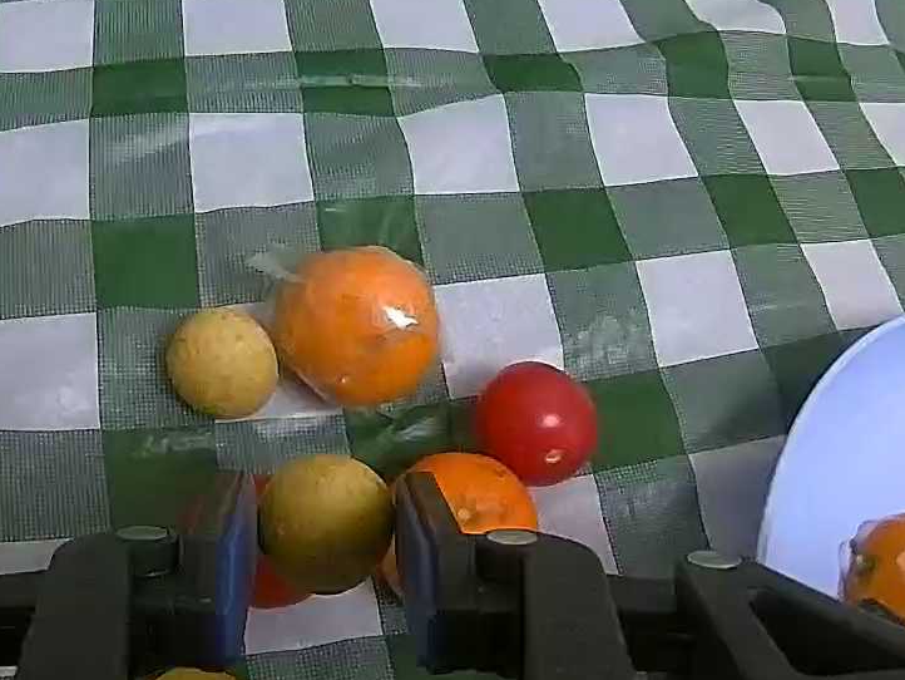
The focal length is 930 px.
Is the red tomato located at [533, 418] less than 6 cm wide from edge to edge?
Yes.

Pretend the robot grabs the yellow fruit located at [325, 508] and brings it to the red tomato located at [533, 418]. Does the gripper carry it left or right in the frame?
Right.

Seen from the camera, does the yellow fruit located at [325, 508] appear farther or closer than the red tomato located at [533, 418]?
Closer.

